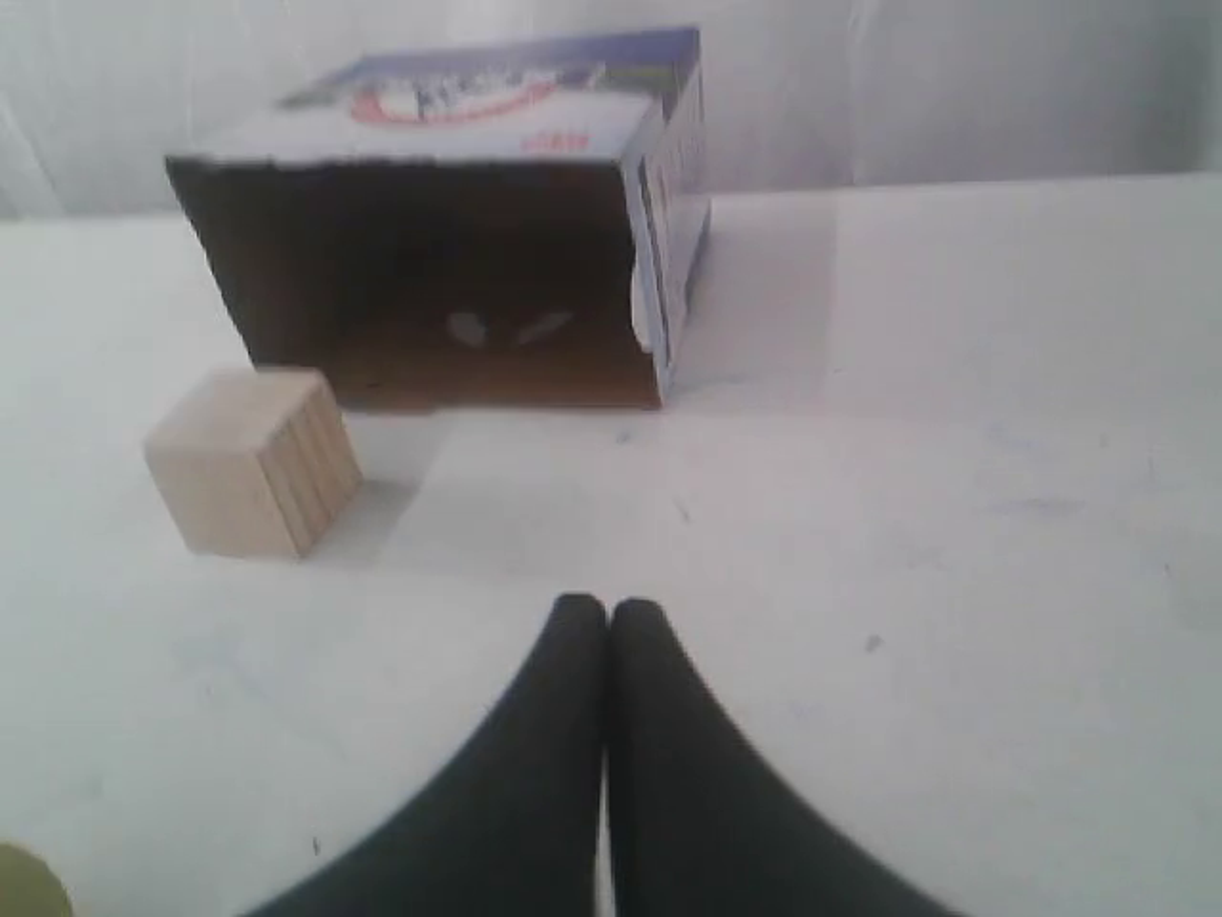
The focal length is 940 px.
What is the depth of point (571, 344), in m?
0.557
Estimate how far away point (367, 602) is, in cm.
40.5
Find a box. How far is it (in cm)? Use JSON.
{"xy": [472, 224], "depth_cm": 69.5}
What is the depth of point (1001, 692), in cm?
32.5
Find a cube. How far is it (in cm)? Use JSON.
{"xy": [252, 463], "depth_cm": 40.3}
